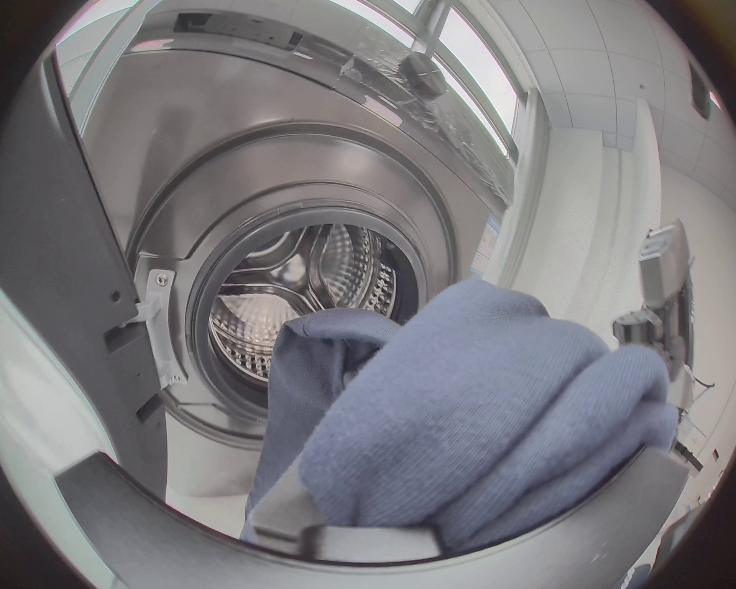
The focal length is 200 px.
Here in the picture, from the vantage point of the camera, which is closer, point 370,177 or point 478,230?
point 370,177

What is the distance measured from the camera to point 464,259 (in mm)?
311

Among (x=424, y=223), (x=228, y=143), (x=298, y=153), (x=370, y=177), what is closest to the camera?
(x=228, y=143)

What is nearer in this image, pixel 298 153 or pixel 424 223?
pixel 298 153

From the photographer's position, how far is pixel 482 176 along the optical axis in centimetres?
24.8

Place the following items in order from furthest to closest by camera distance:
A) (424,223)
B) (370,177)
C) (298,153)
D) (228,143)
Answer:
(424,223)
(370,177)
(298,153)
(228,143)

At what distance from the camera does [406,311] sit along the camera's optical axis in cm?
32.6

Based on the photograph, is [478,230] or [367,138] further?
[478,230]

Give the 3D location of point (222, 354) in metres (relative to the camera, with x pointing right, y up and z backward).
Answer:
(-0.204, -0.085, -0.236)

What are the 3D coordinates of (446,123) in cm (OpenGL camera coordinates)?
(9.3, 20.1, -18.0)

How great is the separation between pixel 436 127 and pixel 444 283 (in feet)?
0.739

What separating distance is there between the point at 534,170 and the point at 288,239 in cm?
236.2

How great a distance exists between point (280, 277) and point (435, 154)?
40.5 centimetres

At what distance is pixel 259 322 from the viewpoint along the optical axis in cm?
47.2

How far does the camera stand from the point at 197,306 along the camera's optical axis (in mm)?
146

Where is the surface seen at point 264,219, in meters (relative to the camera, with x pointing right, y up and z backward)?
(-0.087, 0.062, -0.150)

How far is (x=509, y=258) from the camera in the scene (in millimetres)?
1636

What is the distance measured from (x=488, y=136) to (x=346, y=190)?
0.897 feet

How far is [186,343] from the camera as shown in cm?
15.0

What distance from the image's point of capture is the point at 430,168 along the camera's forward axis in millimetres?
205

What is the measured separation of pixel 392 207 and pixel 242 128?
0.166 metres

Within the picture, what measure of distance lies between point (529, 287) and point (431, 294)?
2285 millimetres

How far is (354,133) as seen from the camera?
0.153 metres
